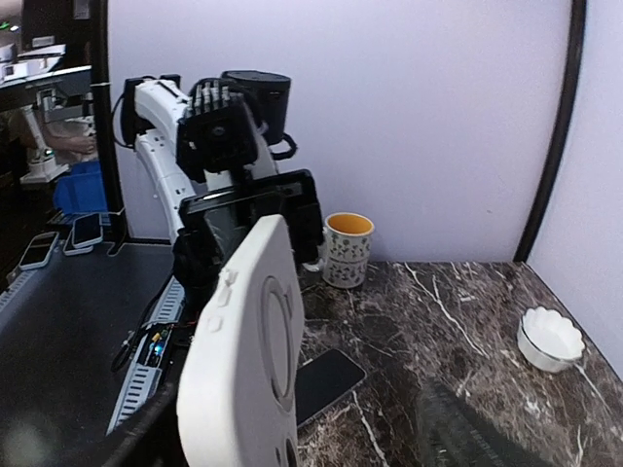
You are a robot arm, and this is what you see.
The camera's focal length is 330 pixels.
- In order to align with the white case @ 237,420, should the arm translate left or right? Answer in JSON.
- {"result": "left"}
